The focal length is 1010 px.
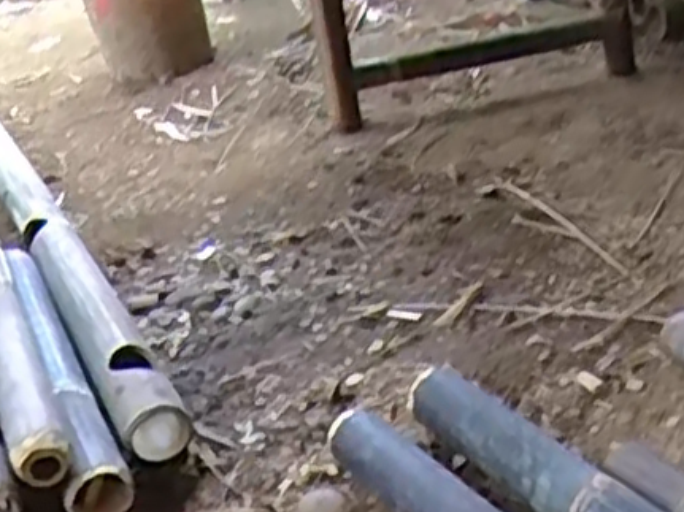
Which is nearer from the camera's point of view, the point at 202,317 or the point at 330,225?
the point at 202,317

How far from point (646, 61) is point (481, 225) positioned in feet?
1.944

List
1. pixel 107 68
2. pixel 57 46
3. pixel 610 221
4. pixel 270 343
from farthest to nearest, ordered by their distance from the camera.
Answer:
pixel 57 46, pixel 107 68, pixel 610 221, pixel 270 343

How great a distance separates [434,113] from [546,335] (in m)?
0.742

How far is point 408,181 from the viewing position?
151.2 cm

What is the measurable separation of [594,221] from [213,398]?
57.1 cm

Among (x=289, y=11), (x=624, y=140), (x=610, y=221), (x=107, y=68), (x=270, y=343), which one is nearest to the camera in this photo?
(x=270, y=343)

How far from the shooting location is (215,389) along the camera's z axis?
1110 millimetres

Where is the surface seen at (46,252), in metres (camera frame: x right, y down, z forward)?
(-0.381, -0.004, 1.301)

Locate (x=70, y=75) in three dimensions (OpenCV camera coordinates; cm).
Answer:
(-61.8, -41.2, 229.8)

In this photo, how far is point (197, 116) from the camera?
1.883 metres

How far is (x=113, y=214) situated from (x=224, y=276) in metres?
0.306

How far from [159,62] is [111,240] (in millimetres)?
800

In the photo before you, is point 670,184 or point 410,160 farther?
point 410,160

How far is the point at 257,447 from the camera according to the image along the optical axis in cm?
100.8

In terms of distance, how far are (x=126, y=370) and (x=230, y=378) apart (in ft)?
0.460

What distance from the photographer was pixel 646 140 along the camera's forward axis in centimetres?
155.2

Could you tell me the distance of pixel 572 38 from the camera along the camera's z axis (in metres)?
1.778

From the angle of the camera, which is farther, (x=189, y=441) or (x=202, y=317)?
(x=202, y=317)

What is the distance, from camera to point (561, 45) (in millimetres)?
1806

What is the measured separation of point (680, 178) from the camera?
4.469ft

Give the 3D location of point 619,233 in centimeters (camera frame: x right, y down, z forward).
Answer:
(36.1, -2.9, 131.5)

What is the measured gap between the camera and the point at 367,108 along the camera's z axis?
1.805 metres
